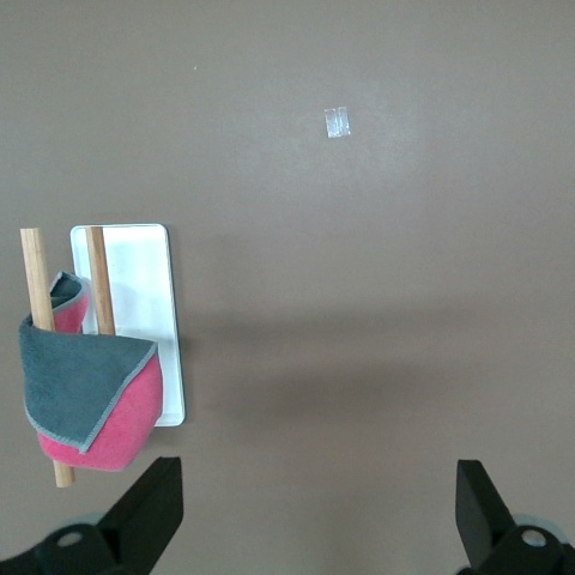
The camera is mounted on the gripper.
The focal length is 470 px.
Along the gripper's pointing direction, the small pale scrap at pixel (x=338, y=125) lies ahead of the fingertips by 36 centimetres.
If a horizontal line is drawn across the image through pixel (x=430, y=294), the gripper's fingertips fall below it.
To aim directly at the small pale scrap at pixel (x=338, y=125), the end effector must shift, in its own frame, up.
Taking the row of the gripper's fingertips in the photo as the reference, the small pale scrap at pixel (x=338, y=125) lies above it.
